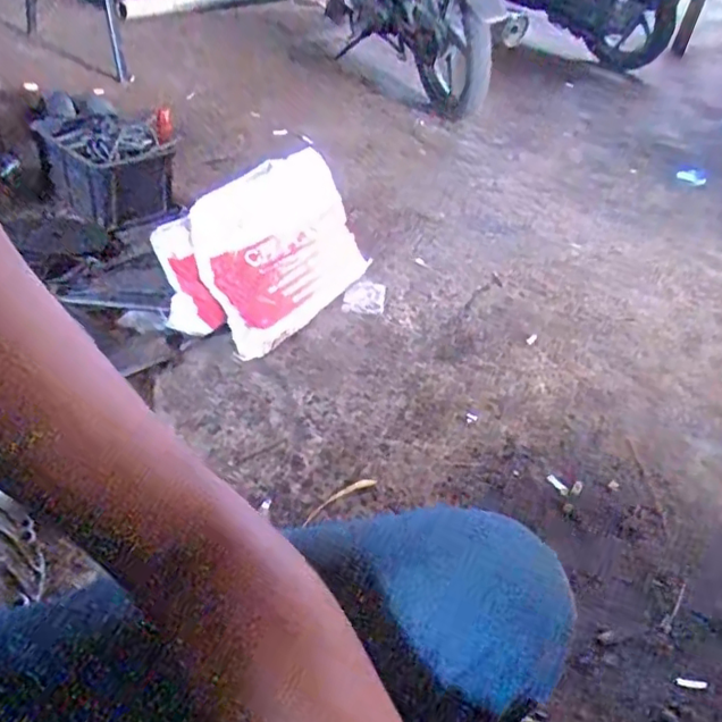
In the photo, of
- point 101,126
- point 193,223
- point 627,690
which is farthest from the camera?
point 101,126

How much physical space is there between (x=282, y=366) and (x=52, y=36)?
6.599 feet

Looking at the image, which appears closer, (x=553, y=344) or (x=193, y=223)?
(x=193, y=223)

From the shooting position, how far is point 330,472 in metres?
1.079

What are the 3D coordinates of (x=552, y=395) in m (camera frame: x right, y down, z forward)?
(0.377, 0.068, 1.279)

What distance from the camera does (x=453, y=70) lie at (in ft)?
8.212

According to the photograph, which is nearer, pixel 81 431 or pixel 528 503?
pixel 81 431

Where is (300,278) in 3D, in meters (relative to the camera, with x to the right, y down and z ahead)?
(-0.127, -0.173, 1.359)

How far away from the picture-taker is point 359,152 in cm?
240.0

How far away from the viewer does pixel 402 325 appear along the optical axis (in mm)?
1414

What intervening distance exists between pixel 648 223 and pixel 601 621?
151.0cm

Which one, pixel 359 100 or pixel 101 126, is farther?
pixel 359 100

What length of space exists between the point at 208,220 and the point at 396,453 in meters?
0.575

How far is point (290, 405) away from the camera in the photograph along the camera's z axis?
1.168 meters

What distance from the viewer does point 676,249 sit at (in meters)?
1.876

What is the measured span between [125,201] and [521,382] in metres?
1.029

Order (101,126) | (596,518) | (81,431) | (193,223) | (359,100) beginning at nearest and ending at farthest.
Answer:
(81,431) → (596,518) → (193,223) → (101,126) → (359,100)

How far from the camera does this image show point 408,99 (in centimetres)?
268.2

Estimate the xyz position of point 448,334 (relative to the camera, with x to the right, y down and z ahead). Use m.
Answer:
(0.192, -0.058, 1.415)

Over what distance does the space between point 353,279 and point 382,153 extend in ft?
3.588

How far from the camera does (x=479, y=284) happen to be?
157.2cm

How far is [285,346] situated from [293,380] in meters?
0.091

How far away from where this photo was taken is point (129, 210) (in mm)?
1577
